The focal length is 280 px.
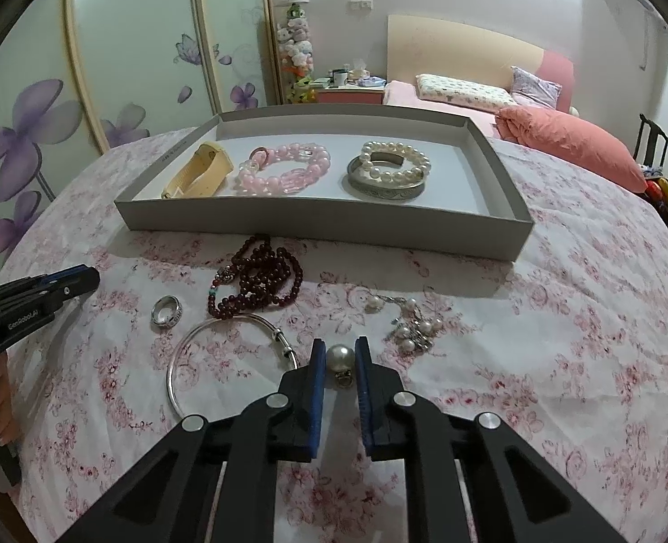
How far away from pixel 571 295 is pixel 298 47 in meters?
2.132

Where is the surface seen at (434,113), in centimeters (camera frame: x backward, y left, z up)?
(-27.1, -11.7, 18.5)

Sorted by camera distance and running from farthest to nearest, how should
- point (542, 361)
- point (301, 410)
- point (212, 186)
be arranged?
point (212, 186), point (542, 361), point (301, 410)

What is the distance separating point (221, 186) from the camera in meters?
0.238

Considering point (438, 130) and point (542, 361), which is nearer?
point (542, 361)

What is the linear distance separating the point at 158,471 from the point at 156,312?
125mm

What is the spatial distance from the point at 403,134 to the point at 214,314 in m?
0.273

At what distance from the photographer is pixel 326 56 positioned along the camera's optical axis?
1.644m

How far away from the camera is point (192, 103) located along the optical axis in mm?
1114

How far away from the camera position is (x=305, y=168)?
0.242 metres

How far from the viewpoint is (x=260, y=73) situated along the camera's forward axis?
1605 mm

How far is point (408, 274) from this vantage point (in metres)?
0.157

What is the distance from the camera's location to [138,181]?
0.694 ft

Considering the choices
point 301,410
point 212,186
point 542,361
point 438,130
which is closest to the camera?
point 301,410

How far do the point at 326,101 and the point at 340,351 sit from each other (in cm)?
195.5

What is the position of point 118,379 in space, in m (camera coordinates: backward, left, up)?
(-0.118, 0.129, -0.063)

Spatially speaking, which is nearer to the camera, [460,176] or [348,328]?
[348,328]

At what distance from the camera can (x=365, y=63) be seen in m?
1.636

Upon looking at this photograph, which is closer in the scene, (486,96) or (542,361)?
(542,361)

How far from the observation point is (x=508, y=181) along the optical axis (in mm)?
171

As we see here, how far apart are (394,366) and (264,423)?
0.239 ft

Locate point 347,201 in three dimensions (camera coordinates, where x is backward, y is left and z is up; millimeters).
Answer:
(-148, -7, 38)

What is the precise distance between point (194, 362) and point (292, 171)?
0.553ft
